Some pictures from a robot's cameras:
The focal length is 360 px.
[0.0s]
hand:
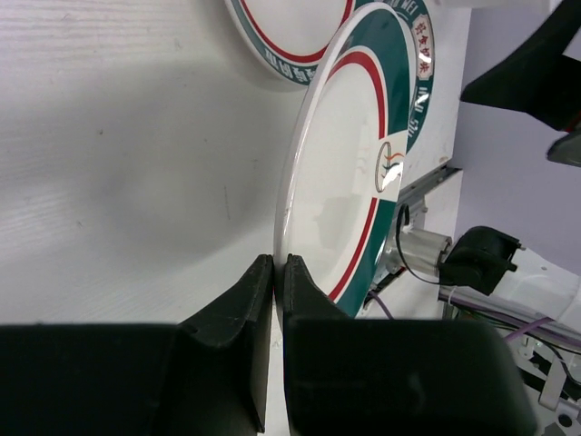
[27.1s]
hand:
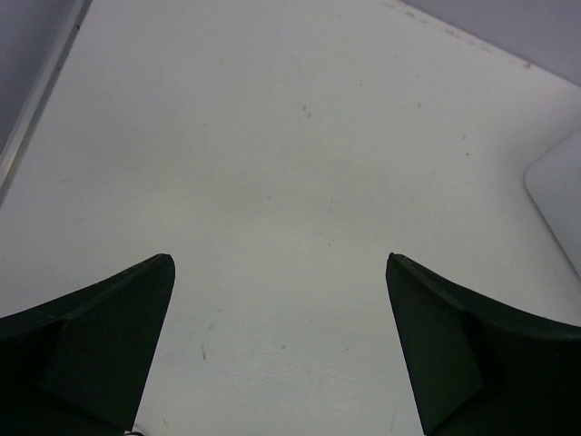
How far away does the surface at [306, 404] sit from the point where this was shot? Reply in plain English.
The surface at [306, 404] sits about 43.7 centimeters away.
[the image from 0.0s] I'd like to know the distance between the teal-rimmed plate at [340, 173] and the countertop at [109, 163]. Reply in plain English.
About 14.1 centimeters apart.
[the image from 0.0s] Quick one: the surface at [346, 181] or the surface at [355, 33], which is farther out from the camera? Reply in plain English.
The surface at [346, 181] is more distant.
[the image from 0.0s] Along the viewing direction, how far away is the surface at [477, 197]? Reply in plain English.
76.1 centimeters.
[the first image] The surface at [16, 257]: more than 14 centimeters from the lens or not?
Yes.
